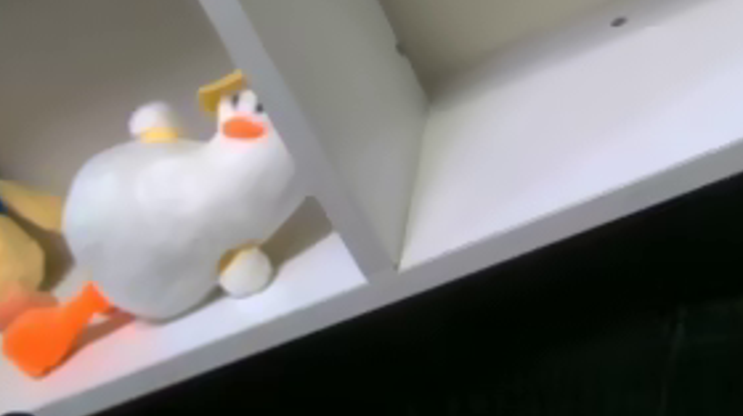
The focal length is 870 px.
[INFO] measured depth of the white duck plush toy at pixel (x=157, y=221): 34.7 centimetres
